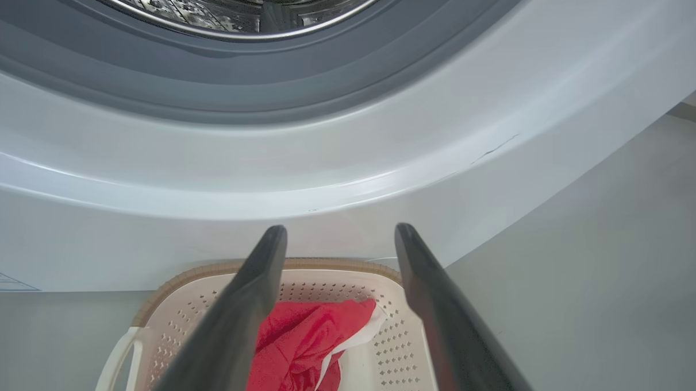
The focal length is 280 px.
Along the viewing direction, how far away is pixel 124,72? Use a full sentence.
From the viewpoint of this photo, pixel 124,72 is 161 millimeters away.
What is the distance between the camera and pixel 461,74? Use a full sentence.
From where the picture was taken, pixel 461,74 is about 162 millimeters away.
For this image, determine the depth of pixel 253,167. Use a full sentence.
The distance between the camera and pixel 253,167 comes out to 224 millimeters.
